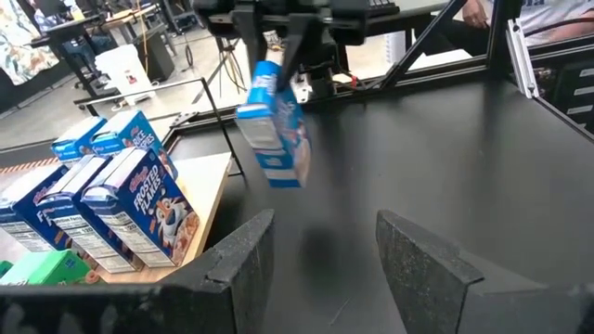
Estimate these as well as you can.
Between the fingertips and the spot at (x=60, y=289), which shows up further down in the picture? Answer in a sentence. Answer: In the picture, the spot at (x=60, y=289) appears further down.
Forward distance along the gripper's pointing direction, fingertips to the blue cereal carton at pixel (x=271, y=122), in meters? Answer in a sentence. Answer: The remaining forward travel before the fingers are even with the blue cereal carton at pixel (x=271, y=122) is 0.173m.
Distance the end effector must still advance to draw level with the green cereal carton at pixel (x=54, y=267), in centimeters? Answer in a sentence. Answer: The remaining forward travel before the fingers are even with the green cereal carton at pixel (x=54, y=267) is 7.4cm.
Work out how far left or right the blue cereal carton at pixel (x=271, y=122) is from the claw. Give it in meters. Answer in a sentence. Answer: With respect to the gripper tips, the lateral displacement of the blue cereal carton at pixel (x=271, y=122) is 0.036m to the left.
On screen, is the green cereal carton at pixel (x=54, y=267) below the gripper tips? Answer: Yes.
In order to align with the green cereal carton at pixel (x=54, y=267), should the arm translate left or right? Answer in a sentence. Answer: From the hand's current position, the green cereal carton at pixel (x=54, y=267) is to the left.
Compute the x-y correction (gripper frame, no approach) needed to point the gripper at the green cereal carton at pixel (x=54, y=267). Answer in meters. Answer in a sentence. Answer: The alignment correction needed for the green cereal carton at pixel (x=54, y=267) in the gripper's own frame is 0.181m to the left and 0.079m down.
